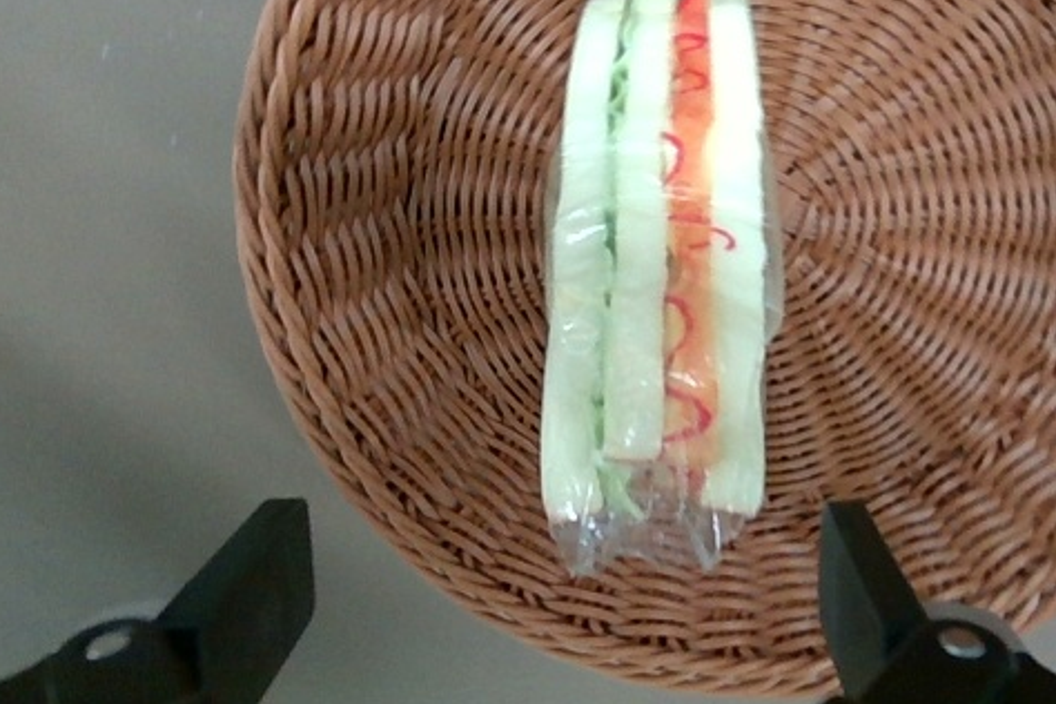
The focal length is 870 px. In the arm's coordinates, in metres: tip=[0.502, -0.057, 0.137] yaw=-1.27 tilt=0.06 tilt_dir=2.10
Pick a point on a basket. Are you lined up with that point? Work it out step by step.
Basket: pixel (988, 139)
Where the gripper would land: (578, 490)
Gap right in the image ≈ 0.115 m
Gap up in the image ≈ 0.063 m
Image right, in the arm's axes = (cos(yaw), sin(yaw)) = (cos(-1.27), sin(-1.27)) = (0.296, -0.955)
Image up, in the arm's axes = (-sin(yaw), cos(yaw)) = (0.955, 0.296)
Move = gap right · image right + gap up · image up = 0.115 · (0.296, -0.955) + 0.063 · (0.955, 0.296) = (0.094, -0.091) m
New position = tip + move = (0.502, -0.057) + (0.094, -0.091) = (0.596, -0.148) m
Length of the move = √(0.094² + (-0.091)²) = 0.131 m
Lined up (within 0.02 m)? 0.131 ≥ 0.02, so no
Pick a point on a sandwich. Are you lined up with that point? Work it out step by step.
Sandwich: pixel (667, 272)
Where the gripper would land: (578, 490)
Gap right in the image ≈ 0.017 m
Gap up in the image ≈ 0.039 m
Image right, in the arm's axes = (cos(yaw), sin(yaw)) = (cos(-1.27), sin(-1.27)) = (0.296, -0.955)
Image up, in the arm's axes = (-sin(yaw), cos(yaw)) = (0.955, 0.296)
Move = gap right · image right + gap up · image up = 0.017 · (0.296, -0.955) + 0.039 · (0.955, 0.296) = (0.042, -0.005) m
New position = tip + move = (0.502, -0.057) + (0.042, -0.005) = (0.544, -0.062) m
Length of the move = √(0.042² + (-0.005)²) = 0.042 m
Lined up (within 0.02 m)? 0.042 ≥ 0.02, so no
